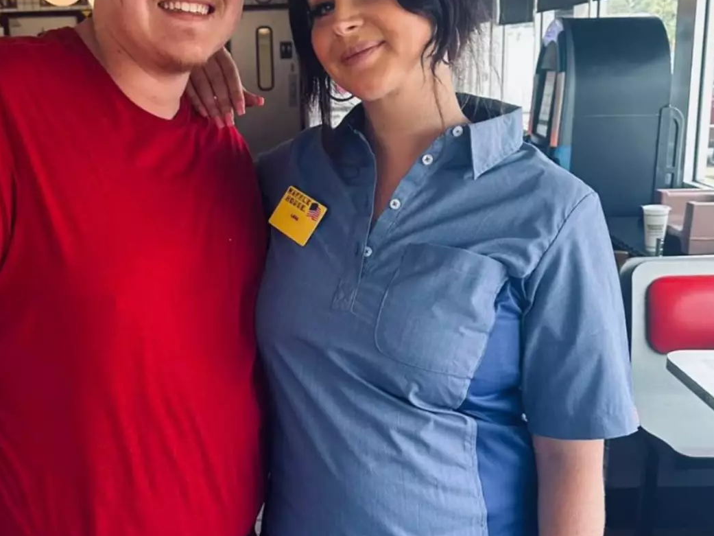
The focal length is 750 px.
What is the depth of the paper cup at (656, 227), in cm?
272.3
